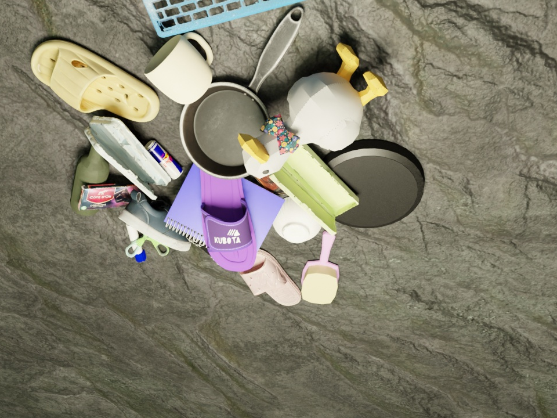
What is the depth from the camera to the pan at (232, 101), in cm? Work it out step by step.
Edges: (295, 6), (231, 179)
True span parallel to the image plane ≈ 34.0 cm
Span in the image = √((295 − 231)² + (179 − 6)²) = 184 px
Focal length ≈ 530 px
Depth = focal length × true span ÷ span in the image = 530 × 34.0 ÷ 184 = 97.9 cm
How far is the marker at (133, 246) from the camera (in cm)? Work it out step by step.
Edges: (132, 227), (136, 262)
True span parallel to the image plane ≈ 9.0 cm
Span in the image = √((136 − 132)² + (262 − 227)²) = 35 px
Depth = focal length × true span ÷ span in the image = 530 × 9.0 ÷ 35 = 136.3 cm
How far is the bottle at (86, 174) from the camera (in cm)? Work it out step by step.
Edges: (98, 153), (78, 213)
True span parallel to the image plane ≈ 14.2 cm
Span in the image = √((98 − 78)² + (213 − 153)²) = 63 px
Depth = focal length × true span ÷ span in the image = 530 × 14.2 ÷ 63 = 119.5 cm
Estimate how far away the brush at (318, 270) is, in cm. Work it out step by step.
Edges: (325, 231), (316, 303)
True span parallel to the image plane ≈ 17.7 cm
Span in the image = √((325 − 316)² + (303 − 231)²) = 73 px
Depth = focal length × true span ÷ span in the image = 530 × 17.7 ÷ 73 = 128.5 cm
